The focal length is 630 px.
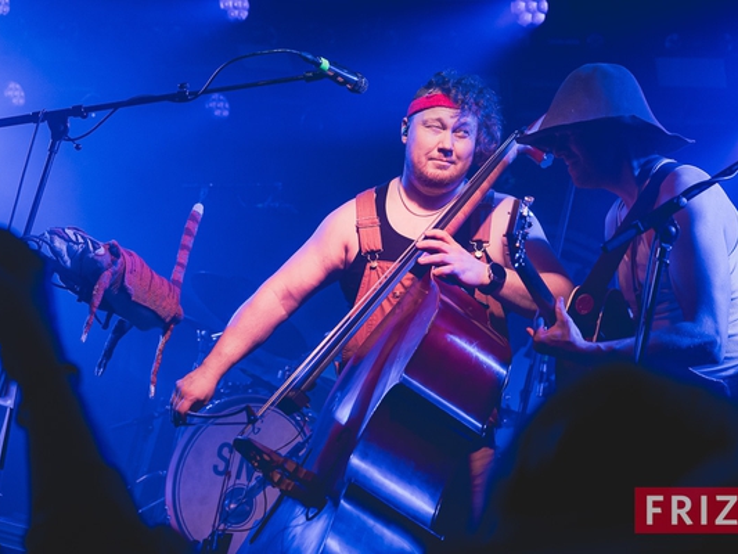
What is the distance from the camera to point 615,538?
2.59 m

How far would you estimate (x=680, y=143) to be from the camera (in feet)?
10.2

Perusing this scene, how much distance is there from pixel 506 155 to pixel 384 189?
28.0 inches

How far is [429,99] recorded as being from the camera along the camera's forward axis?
3548 millimetres

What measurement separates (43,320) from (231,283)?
4115 millimetres

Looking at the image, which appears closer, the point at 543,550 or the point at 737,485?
the point at 737,485

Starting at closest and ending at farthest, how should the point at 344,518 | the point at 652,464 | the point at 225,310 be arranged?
the point at 344,518
the point at 652,464
the point at 225,310

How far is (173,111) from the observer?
7.52 meters

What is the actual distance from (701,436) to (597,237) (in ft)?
14.4

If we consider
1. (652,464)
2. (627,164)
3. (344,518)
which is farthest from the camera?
(627,164)

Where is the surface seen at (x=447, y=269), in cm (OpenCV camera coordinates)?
(35, -3, 276)

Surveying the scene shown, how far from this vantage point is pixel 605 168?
10.3ft

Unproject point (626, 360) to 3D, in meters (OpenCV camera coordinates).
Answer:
(1.02, 0.33, 2.47)

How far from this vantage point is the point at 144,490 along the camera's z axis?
595cm

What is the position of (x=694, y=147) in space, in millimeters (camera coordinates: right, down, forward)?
(3071, -1222, 5860)

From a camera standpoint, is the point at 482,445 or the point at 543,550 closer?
the point at 482,445

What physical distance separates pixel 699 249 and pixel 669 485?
3.12 feet

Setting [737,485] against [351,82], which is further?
[351,82]

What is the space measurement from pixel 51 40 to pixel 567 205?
20.2ft

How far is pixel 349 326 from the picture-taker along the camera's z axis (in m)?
2.81

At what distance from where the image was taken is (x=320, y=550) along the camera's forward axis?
2100mm

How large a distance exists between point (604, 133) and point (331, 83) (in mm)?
4313

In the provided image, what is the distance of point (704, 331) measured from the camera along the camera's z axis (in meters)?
2.36
